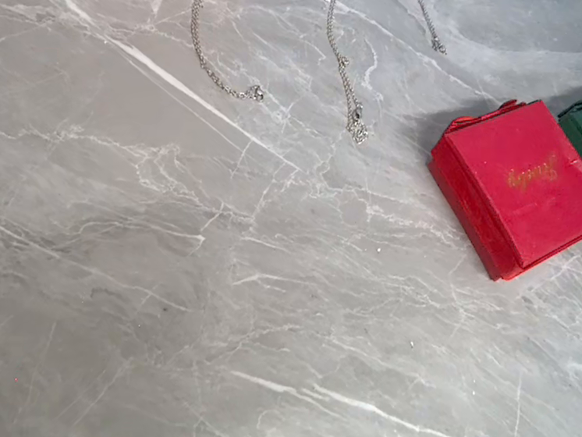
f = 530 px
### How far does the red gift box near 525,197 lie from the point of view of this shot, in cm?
30.6

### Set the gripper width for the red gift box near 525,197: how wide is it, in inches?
3.4

